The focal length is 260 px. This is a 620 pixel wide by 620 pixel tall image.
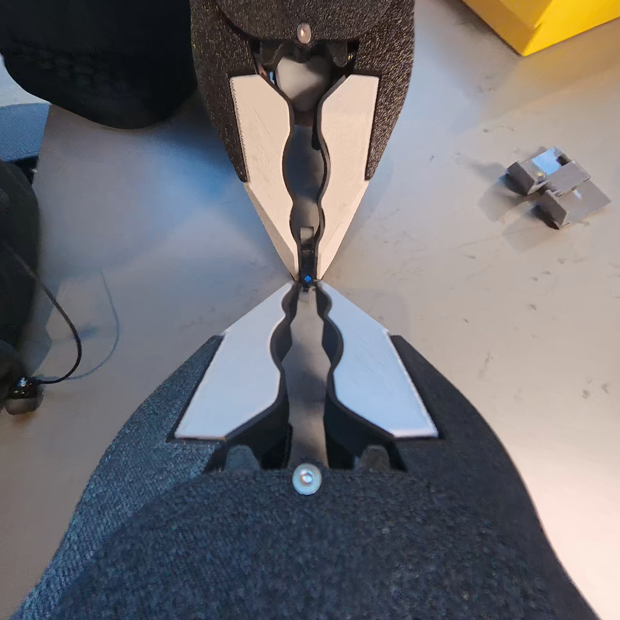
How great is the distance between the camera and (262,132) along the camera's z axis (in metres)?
0.122

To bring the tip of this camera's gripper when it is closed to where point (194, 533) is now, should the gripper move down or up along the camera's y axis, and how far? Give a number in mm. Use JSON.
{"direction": "down", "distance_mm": 52}

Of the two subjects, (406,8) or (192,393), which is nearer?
(192,393)

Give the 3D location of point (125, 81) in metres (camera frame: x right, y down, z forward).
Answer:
(-0.151, -0.186, 0.212)

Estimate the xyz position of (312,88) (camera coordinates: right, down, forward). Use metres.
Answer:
(0.001, -0.113, 0.133)

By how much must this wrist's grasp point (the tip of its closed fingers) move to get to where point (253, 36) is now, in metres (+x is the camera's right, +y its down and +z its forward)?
(-0.022, -0.093, -0.050)

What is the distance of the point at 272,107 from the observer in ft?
0.384

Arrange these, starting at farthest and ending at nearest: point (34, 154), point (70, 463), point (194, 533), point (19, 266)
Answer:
point (34, 154), point (19, 266), point (70, 463), point (194, 533)

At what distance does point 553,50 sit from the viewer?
0.226 m

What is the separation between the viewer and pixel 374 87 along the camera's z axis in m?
0.115

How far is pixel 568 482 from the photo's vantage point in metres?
0.137

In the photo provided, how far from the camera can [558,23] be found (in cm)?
20.4

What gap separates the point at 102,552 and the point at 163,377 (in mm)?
133

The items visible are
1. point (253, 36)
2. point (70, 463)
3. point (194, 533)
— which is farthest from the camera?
point (70, 463)

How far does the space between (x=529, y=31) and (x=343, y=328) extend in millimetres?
302

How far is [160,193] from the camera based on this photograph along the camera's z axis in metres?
0.202

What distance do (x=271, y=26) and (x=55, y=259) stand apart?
0.673 feet

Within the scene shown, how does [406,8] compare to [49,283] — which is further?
[49,283]

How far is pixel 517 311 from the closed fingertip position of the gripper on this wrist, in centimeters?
13.2

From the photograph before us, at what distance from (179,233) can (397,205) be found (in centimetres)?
16.1

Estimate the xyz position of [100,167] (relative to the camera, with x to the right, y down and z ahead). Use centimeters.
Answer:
(-17.0, -11.6, 21.2)

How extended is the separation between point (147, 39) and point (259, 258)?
0.211 m

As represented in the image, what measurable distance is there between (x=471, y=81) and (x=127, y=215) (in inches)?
11.87

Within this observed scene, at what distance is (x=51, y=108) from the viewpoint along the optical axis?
232 mm

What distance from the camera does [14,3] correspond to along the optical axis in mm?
189

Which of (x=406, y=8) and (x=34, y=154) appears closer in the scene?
(x=406, y=8)

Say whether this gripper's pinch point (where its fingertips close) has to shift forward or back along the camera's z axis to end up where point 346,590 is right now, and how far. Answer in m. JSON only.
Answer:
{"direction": "back", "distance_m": 0.114}
